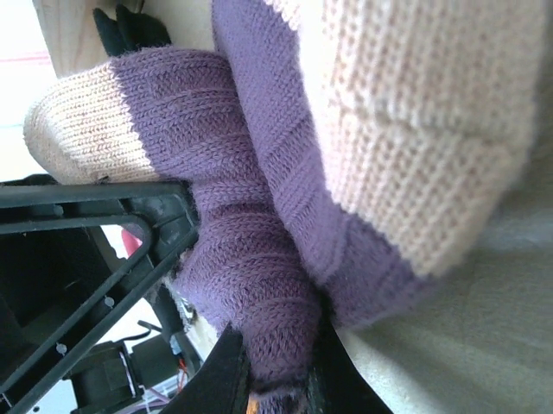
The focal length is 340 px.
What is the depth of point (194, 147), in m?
0.080
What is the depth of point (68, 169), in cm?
9.0
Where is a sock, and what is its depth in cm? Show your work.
Location: (152, 116)
Endpoints: (92, 69), (319, 310)
Size in the image = sqrt((319 - 92)**2 + (310 - 69)**2) = 331 px
Actual size ~ 7.7 cm
Distance = focal length * actual size / size in the image = 340 * 7.7 / 331 = 7.9 cm
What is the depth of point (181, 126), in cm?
8.0
